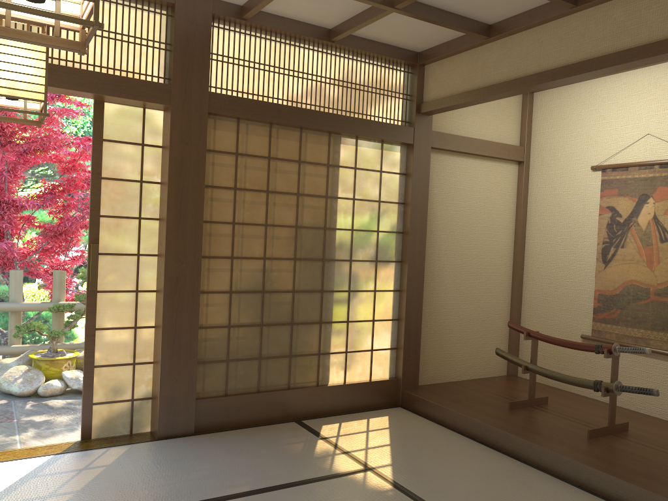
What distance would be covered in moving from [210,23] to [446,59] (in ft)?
6.22

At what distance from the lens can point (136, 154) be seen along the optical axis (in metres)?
3.92

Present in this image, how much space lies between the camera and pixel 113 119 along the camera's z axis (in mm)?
3827

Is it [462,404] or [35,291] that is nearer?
[462,404]

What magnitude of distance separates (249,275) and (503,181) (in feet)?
8.92

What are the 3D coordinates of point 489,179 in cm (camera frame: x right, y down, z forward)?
(147, -67, 545)

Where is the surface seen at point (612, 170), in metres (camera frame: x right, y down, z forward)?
(2.33, -0.67, 4.85)

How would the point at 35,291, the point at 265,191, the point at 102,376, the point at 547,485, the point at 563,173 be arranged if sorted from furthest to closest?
the point at 35,291, the point at 563,173, the point at 265,191, the point at 102,376, the point at 547,485

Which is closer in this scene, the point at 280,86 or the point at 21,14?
the point at 21,14

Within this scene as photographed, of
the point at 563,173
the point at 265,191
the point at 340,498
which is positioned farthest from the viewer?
the point at 563,173

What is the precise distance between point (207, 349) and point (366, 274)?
145cm

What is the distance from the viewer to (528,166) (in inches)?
221

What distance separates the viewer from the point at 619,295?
4.77 meters

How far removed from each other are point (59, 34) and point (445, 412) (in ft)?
13.0

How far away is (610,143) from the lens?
490 cm

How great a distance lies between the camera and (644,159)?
4.64 m

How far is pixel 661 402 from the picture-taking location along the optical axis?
4.46 metres

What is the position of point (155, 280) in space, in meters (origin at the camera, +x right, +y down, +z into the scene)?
(-1.24, 0.21, 4.02)

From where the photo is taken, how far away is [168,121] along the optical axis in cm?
386

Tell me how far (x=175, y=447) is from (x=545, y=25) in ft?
12.1

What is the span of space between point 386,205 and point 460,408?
5.70 feet

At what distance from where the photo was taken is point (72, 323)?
5.61m

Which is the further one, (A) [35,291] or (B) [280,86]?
(A) [35,291]
